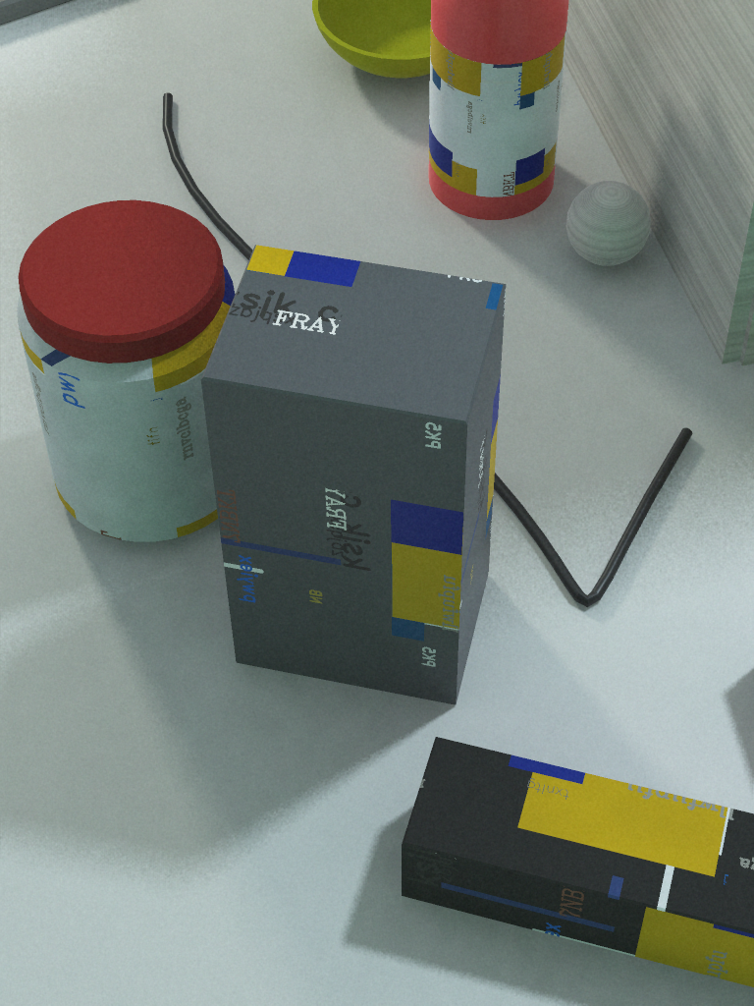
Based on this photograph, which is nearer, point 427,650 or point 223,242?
point 427,650

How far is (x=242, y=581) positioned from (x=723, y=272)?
0.891ft

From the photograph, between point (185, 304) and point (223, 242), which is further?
point (223, 242)

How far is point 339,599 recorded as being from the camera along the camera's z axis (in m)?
0.694

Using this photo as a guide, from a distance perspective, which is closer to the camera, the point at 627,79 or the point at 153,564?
the point at 153,564

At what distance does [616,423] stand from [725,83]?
154 millimetres

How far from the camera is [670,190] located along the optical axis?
0.866m

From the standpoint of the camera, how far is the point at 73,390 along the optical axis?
2.330 ft

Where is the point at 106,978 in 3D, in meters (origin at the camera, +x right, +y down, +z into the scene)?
(-0.097, 0.170, 0.661)

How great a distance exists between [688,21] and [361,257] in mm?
192

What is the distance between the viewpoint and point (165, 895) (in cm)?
68.1

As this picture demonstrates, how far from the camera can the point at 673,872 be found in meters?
0.640

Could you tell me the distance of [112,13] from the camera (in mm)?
1017

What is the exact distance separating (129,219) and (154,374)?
69 millimetres

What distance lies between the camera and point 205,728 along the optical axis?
72.6 centimetres

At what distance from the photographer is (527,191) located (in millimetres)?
900

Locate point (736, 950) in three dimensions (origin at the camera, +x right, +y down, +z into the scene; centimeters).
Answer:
(12.4, 15.4, 63.8)
